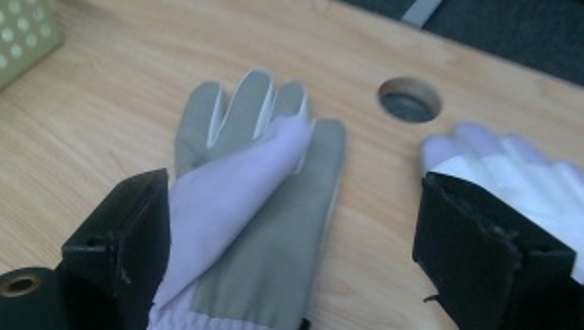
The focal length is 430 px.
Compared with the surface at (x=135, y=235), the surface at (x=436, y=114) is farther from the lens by 26.5 cm.
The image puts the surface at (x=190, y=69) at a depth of 34.6 cm.
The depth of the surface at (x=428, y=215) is 9.6 cm.
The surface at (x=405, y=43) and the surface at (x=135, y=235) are 35.5 cm apart.
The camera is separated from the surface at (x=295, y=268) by 22.6 cm.
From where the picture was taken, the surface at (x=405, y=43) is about 38.3 cm away.
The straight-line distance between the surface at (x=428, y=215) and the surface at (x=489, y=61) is 32.6 cm.
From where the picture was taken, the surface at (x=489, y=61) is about 37.6 cm away.
